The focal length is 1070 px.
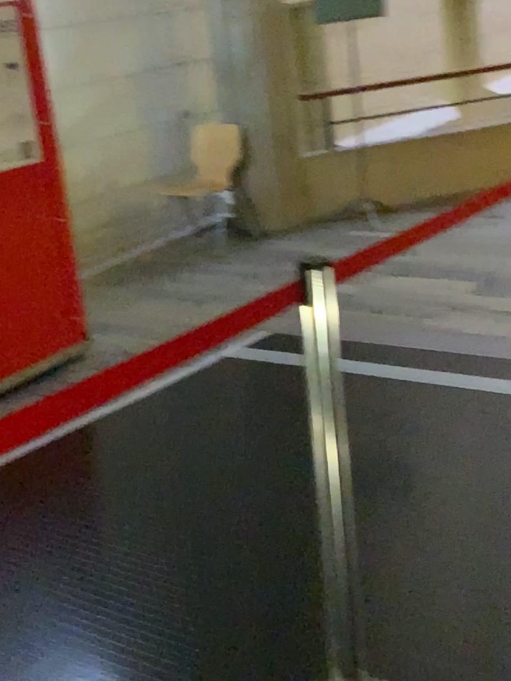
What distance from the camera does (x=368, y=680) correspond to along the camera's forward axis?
2.48 m

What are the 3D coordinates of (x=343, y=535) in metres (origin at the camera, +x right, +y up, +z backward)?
(0.20, -0.45, -2.55)

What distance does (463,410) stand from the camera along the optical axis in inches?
163

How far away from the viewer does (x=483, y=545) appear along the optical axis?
308 centimetres

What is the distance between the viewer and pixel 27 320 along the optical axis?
16.1 ft

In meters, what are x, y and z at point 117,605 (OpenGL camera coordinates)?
(-0.37, -0.70, -2.91)

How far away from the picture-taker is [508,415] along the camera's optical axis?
4058 millimetres

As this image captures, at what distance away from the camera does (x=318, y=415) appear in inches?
84.8

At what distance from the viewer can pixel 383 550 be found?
122 inches

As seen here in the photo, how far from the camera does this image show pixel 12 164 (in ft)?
15.8

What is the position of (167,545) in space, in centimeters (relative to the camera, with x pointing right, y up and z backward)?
(-26, -59, -321)

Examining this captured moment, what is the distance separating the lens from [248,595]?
2.93 meters
